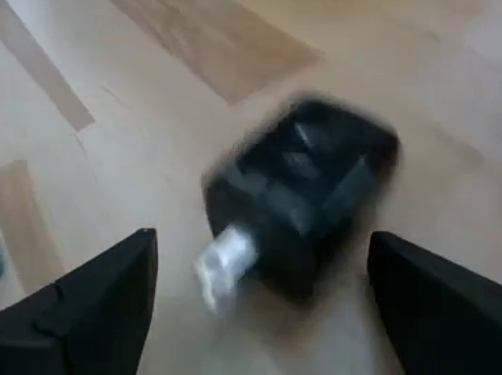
wondering how long the black plug adapter at pixel (298,192) is
5.6 cm
Am I right that the black plug adapter at pixel (298,192) is wider than 1.4 cm? Return a boolean.
true
